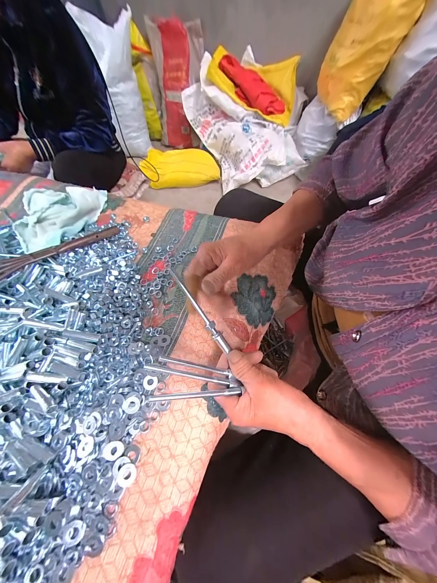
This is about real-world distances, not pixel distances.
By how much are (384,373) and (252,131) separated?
60.79 inches

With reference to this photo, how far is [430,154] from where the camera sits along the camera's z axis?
155 mm

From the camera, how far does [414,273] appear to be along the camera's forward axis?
17.7 centimetres

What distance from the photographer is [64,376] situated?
0.252 metres

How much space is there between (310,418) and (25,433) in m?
0.321

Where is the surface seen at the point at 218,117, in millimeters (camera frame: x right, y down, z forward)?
(3, -1101, 1256)

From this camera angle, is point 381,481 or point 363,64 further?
point 363,64

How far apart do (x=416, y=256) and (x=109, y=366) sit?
0.360 m

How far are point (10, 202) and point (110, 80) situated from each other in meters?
1.218

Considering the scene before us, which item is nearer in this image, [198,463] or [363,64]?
[198,463]

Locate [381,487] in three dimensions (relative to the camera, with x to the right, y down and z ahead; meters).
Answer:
(0.152, 0.183, 0.186)

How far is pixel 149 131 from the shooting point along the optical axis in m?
1.527

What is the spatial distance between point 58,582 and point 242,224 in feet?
1.652

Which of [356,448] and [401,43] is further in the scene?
[401,43]

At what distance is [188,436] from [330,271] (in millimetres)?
270

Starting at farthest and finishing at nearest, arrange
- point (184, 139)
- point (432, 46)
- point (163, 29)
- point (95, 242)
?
1. point (184, 139)
2. point (163, 29)
3. point (432, 46)
4. point (95, 242)

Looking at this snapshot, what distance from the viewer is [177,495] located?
0.690ft

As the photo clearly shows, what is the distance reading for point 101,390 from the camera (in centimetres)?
25.9

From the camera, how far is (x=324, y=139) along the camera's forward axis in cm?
124.1

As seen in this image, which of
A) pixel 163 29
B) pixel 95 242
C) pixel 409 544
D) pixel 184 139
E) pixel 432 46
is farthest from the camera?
pixel 184 139

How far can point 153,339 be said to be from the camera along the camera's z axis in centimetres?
29.9

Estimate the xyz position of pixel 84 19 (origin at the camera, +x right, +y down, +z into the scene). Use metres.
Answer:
(-0.681, -1.376, 1.008)

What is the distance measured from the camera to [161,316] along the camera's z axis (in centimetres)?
32.3
